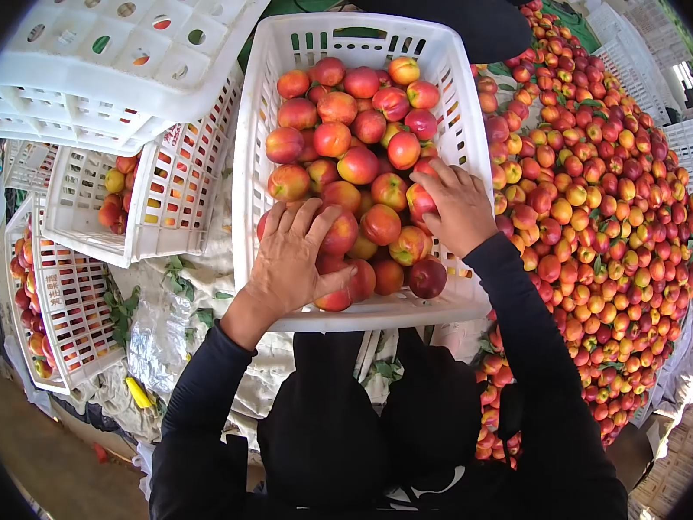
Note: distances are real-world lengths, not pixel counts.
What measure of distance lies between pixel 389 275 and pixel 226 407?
31.8 centimetres

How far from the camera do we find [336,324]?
1.058 feet

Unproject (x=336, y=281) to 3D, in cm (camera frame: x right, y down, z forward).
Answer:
(-1.2, 2.5, 31.1)

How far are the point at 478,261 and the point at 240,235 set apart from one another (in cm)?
28.4

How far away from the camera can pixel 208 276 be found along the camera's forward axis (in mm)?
585

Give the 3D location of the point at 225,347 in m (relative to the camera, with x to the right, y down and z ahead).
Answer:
(-0.133, 0.096, 0.258)

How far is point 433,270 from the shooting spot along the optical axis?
0.403 meters

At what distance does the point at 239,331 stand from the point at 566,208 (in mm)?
827

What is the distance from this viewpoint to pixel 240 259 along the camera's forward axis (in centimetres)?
31.3

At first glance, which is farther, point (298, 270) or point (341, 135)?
point (341, 135)

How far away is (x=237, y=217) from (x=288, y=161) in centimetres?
14.1

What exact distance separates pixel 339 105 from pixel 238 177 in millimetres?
211

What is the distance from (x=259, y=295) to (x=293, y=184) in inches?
7.93

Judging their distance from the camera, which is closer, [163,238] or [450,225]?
[450,225]

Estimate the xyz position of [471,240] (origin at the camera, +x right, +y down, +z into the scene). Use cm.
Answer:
(13.8, -2.1, 26.9)

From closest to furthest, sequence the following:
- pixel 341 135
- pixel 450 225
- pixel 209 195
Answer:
pixel 450 225
pixel 341 135
pixel 209 195

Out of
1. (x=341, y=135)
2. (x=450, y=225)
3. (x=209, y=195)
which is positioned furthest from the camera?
(x=209, y=195)

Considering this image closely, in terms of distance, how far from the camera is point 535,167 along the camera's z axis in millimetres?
593

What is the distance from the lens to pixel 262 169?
0.383 metres

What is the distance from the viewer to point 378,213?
0.390m

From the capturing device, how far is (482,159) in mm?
330

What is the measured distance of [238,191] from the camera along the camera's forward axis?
0.307 m

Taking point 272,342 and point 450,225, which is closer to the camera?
point 450,225
